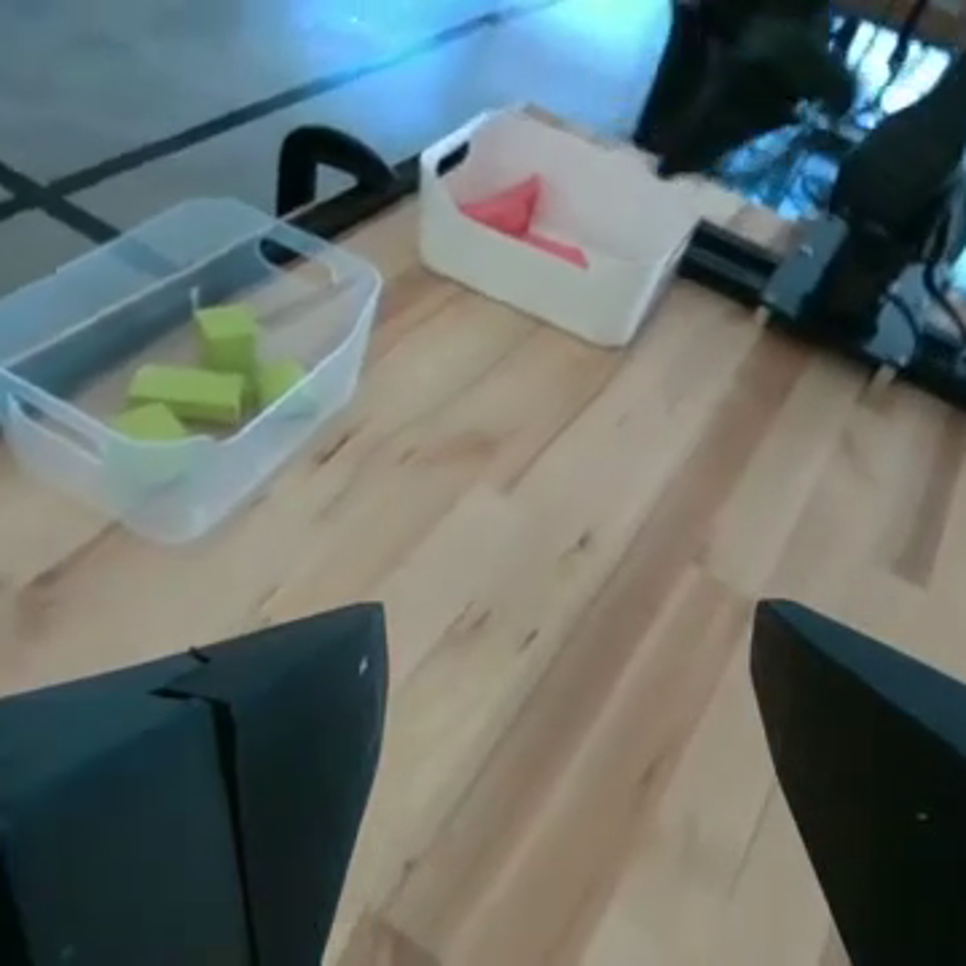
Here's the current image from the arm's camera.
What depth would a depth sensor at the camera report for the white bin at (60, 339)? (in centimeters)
48.2 cm

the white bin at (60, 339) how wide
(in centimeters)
21.9 cm

